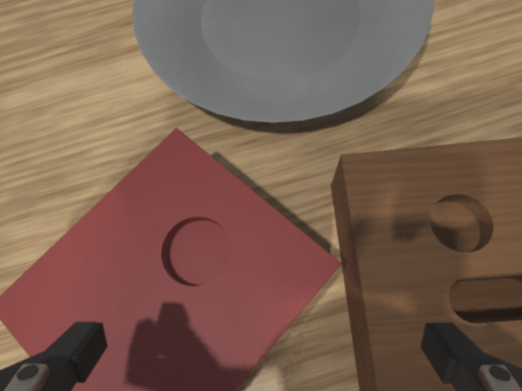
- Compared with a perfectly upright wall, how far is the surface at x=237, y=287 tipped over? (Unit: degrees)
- 90°
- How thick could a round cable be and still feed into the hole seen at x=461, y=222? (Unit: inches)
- 1.1 in
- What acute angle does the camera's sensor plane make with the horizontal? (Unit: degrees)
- 21°
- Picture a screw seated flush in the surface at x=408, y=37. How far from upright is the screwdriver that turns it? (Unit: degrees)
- 24°
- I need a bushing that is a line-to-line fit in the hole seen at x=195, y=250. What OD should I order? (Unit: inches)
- 1.3 in
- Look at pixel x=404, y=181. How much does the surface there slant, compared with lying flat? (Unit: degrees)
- 0°
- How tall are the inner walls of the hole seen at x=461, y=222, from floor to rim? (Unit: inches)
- 0.4 in
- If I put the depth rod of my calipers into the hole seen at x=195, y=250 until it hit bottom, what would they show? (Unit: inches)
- 0.3 in
